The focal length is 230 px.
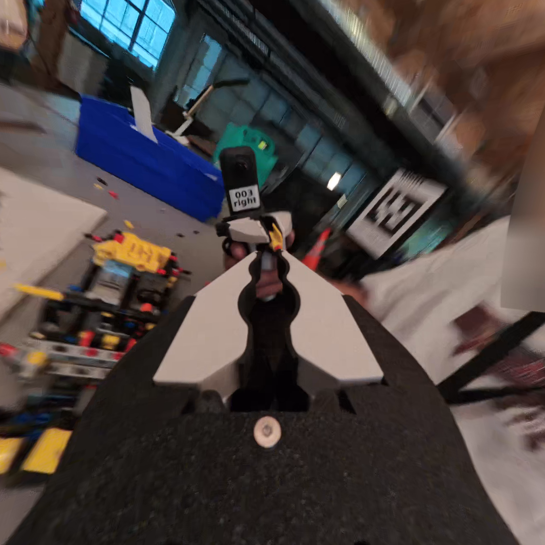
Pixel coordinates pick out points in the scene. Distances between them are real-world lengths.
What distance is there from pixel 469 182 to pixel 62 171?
5247mm

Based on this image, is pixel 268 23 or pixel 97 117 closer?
pixel 97 117

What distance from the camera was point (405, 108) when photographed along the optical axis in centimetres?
331.1

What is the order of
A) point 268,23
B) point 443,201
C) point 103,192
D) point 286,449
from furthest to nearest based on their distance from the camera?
1. point 268,23
2. point 443,201
3. point 103,192
4. point 286,449

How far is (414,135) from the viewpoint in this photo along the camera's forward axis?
12.752 feet

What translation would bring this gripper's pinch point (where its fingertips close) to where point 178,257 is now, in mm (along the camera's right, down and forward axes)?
(-146, -9, 204)

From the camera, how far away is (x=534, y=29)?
2362mm

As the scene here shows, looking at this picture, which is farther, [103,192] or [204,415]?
[103,192]

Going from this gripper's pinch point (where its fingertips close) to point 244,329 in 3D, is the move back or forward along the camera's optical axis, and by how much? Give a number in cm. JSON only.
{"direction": "back", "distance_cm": 7.3}

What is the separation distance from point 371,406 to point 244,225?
17.2 cm

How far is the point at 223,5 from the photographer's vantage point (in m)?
4.516

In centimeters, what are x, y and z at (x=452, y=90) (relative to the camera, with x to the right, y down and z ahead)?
(279.7, -281.9, 354.5)

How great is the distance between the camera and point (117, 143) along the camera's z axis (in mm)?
431

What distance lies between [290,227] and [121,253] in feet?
0.469

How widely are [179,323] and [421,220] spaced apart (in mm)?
810

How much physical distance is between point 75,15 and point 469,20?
4.859 metres

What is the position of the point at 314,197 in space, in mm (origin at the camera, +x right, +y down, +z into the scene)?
(257, -460, 1411)

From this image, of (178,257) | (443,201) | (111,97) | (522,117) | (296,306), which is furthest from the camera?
(111,97)

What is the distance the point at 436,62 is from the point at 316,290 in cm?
510.0

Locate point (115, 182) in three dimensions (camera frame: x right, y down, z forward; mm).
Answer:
(-302, -174, 439)

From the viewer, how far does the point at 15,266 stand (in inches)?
7.65

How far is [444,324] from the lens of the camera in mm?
322

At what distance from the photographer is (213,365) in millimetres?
67

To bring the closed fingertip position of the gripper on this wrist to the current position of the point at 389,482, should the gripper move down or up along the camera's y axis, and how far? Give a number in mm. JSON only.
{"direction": "down", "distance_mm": 54}

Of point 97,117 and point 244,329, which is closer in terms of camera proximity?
point 244,329

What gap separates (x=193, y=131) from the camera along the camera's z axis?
356.8 centimetres

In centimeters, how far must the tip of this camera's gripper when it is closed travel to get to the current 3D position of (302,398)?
16.5
